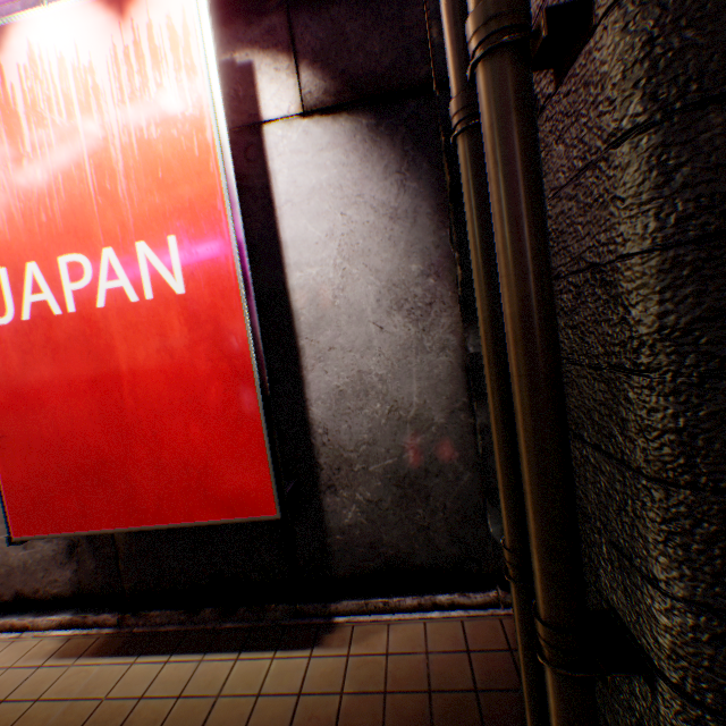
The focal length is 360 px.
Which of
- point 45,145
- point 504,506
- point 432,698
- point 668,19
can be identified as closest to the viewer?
point 668,19

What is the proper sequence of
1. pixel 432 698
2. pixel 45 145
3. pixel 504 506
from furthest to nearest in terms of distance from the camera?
pixel 45 145 → pixel 432 698 → pixel 504 506

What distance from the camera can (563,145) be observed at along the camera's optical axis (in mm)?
1586

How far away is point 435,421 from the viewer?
3520 millimetres

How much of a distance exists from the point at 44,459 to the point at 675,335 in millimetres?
4495

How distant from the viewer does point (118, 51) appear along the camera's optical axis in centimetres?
286

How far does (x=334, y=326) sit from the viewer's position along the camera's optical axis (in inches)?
140

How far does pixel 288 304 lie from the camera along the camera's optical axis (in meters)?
3.59

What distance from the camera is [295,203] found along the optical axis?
347cm

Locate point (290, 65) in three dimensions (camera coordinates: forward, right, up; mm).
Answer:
(3334, -662, 2735)

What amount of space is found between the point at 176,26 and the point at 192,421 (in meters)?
3.09

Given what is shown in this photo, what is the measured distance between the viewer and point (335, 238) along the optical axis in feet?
11.4

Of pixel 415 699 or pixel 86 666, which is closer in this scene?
pixel 415 699

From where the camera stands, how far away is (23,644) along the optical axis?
3879 mm

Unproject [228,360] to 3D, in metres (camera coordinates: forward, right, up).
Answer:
(2.98, -1.11, 0.02)

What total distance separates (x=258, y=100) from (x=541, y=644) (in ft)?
14.7

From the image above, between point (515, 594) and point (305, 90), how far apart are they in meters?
4.30

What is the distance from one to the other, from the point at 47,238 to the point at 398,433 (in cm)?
352

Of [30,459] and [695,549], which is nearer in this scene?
[695,549]

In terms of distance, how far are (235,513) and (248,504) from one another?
152 millimetres

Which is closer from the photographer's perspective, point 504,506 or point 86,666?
point 504,506

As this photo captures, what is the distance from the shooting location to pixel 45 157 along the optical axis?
300cm

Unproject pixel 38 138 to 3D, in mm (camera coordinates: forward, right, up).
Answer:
(2996, -2682, 1849)
